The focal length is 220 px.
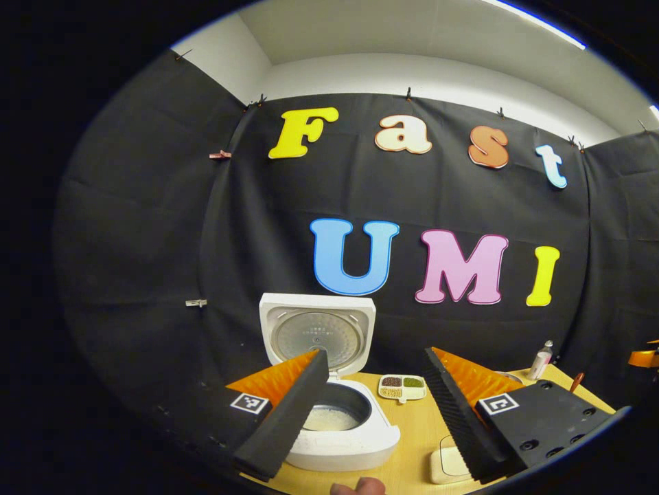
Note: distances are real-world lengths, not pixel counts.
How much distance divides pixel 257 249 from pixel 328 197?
0.36m

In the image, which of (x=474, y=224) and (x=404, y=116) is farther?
(x=404, y=116)

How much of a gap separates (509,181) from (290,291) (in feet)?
3.37

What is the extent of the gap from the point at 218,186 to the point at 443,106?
3.692 ft

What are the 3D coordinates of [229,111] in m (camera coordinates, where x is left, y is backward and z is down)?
(0.559, -0.835, -0.776)

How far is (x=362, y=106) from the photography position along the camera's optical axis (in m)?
0.83

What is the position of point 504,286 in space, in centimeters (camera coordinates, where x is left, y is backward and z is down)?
(-64.8, -62.0, 16.8)

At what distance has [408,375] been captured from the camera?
626 millimetres

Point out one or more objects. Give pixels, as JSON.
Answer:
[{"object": "table", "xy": [417, 440]}, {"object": "white rice cooker", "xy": [344, 433]}]

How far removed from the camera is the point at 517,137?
24.82 inches

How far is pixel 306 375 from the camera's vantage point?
0.339ft

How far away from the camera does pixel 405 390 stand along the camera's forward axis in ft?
1.77

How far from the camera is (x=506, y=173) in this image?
0.64 meters

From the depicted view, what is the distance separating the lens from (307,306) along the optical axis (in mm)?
410

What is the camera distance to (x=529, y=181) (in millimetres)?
610

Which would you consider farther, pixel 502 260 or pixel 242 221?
pixel 242 221

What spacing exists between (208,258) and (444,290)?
0.97 meters
